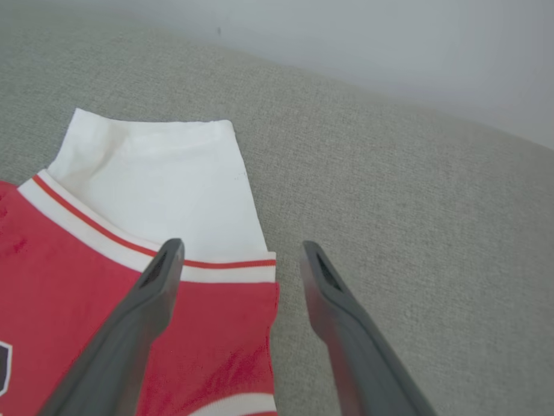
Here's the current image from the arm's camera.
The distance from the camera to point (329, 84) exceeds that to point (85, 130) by 10 cm.
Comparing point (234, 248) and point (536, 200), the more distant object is point (536, 200).
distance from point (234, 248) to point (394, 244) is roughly 11 cm
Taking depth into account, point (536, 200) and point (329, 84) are 20 cm apart.
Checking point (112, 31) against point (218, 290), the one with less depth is point (218, 290).
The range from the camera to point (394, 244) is 21 cm.
